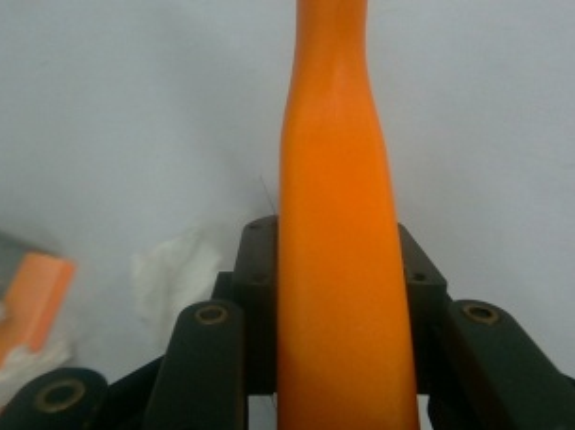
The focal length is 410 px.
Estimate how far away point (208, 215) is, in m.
0.15
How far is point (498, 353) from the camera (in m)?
0.06
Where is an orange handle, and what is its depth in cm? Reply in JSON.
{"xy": [347, 374], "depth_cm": 6.7}
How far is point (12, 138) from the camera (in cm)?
17.2
